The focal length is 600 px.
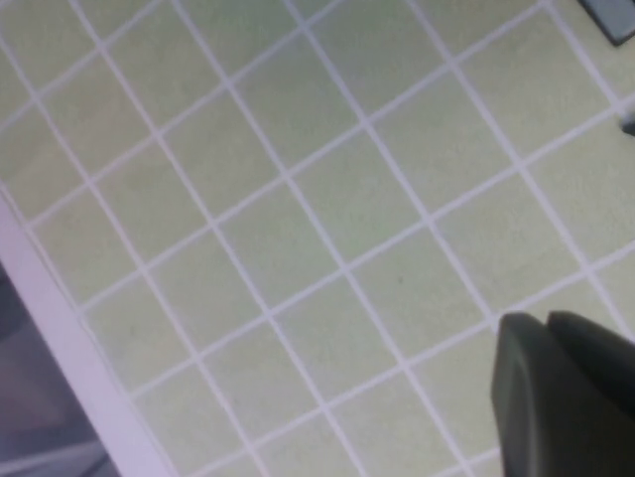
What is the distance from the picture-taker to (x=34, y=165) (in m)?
0.31

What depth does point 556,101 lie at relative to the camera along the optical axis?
9.69 inches

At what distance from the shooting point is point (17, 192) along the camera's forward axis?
31.4 centimetres

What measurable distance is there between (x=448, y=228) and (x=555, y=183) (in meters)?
0.05

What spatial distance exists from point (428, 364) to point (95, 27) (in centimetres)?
22.8

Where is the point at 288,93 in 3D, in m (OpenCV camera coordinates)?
(-0.012, -0.072, 0.275)

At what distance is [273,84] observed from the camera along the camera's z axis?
276 mm

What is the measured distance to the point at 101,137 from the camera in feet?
0.98

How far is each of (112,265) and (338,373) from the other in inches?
4.92

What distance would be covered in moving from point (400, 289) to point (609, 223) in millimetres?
88

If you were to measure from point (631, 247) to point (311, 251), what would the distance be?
0.13m

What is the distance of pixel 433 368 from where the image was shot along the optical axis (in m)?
0.26

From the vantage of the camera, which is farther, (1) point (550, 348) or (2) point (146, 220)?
(2) point (146, 220)

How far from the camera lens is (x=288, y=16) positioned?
10.60 inches

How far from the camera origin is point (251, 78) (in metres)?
0.28

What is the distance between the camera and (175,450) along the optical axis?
11.74 inches

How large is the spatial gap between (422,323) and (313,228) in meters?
0.07

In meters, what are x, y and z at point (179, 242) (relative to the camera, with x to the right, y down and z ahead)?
(-0.066, -0.004, 0.291)

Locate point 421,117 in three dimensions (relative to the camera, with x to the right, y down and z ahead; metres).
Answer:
(0.045, -0.058, 0.260)

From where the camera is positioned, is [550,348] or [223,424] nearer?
[550,348]
